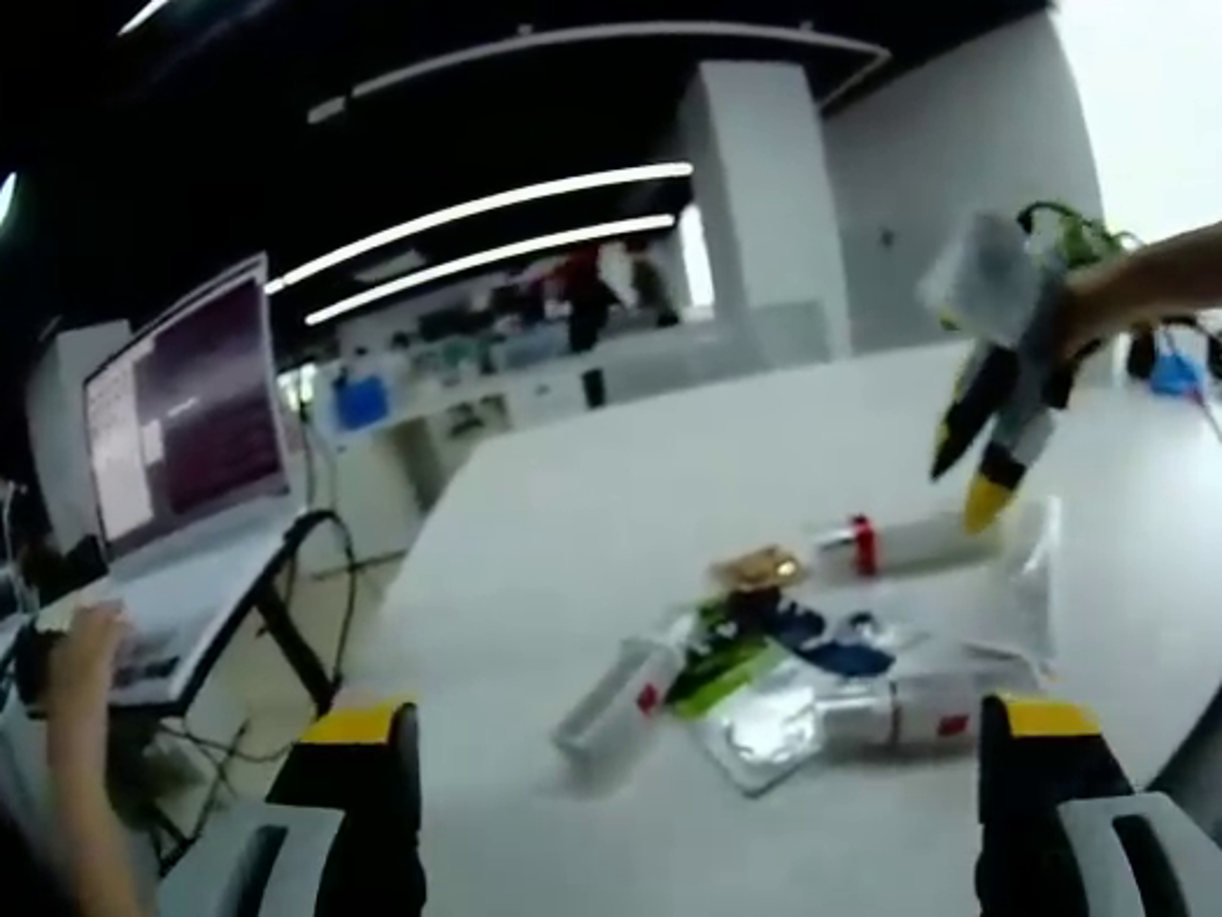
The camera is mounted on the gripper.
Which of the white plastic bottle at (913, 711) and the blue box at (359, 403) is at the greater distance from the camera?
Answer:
The blue box is farther.
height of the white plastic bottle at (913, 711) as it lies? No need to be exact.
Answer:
It's 0.03 m tall.
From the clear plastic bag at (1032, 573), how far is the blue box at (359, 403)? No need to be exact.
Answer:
Around 2.94 m, point to point.
